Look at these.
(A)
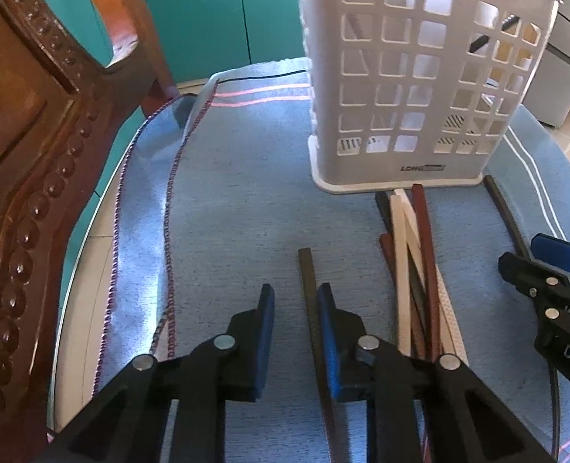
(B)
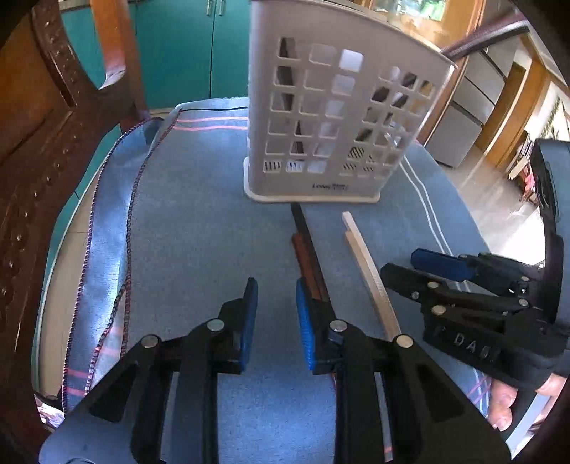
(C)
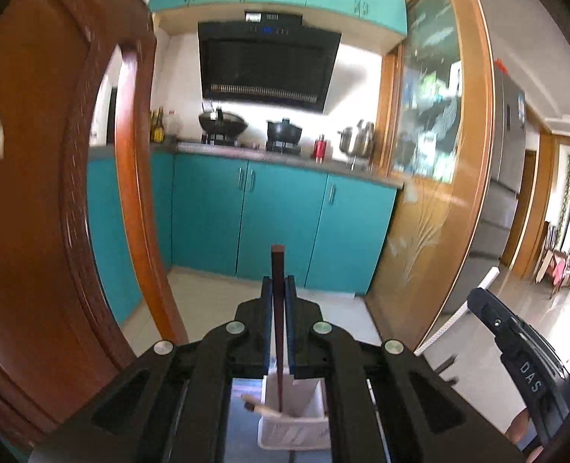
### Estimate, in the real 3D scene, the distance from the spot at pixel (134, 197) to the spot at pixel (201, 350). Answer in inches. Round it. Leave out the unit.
8

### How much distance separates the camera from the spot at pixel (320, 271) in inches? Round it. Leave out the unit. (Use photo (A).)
6

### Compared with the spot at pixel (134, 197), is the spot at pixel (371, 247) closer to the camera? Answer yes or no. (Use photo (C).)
No

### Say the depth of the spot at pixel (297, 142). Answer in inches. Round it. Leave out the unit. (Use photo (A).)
8

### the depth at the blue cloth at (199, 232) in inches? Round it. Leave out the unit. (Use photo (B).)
6

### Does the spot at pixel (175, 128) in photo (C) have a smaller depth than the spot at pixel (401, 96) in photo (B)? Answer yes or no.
No

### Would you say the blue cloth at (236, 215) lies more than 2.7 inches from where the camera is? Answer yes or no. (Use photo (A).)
Yes

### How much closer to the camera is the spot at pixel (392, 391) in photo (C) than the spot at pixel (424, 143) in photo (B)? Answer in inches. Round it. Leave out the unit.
24

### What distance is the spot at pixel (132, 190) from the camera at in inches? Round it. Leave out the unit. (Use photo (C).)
8

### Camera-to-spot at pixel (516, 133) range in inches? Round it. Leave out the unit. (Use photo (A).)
7

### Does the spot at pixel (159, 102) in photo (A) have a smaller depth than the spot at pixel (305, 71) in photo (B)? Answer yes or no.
No

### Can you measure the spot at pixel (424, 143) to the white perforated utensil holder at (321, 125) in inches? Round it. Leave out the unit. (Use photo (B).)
32

